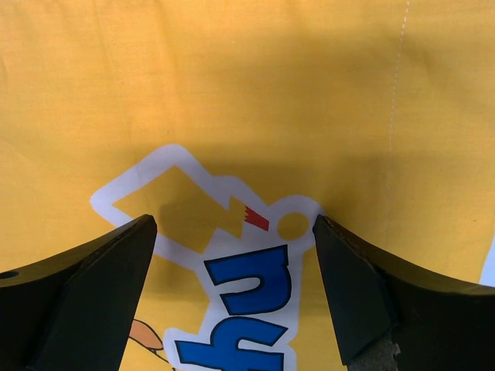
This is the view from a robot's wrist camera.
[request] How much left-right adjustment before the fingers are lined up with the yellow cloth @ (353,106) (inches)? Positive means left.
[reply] -1.9
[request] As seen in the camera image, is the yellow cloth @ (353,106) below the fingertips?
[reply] no
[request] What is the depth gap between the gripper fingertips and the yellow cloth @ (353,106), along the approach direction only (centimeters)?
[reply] 2.3
